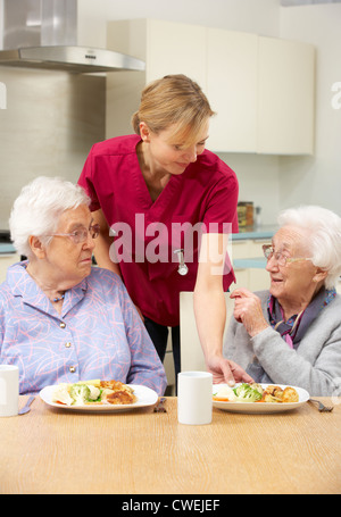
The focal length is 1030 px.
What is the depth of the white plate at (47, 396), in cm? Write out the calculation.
Endpoints: (42, 400), (158, 398)
Real size ≈ 26.9 cm
Apparent size = √((158 − 42)² + (400 − 398)²) = 116 px
Distance = focal length × real size ÷ apparent size = 1030 × 26.9 ÷ 116 = 238.9 cm
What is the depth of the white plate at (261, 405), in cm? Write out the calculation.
Endpoints: (213, 408), (308, 393)
Real size ≈ 22.0 cm
Apparent size = √((308 − 213)² + (408 − 393)²) = 96 px
Distance = focal length × real size ÷ apparent size = 1030 × 22.0 ÷ 96 = 236.0 cm
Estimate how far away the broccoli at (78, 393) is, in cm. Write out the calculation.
Endpoints: (79, 382), (79, 404)
Real size ≈ 5.1 cm
Apparent size = 404 − 382 = 22 px
Distance = focal length × real size ÷ apparent size = 1030 × 5.1 ÷ 22 = 238.8 cm
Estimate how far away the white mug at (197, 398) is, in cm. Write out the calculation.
Endpoints: (195, 371), (194, 425)
Real size ≈ 12.0 cm
Apparent size = √((195 − 194)² + (425 − 371)²) = 54 px
Distance = focal length × real size ÷ apparent size = 1030 × 12.0 ÷ 54 = 228.9 cm
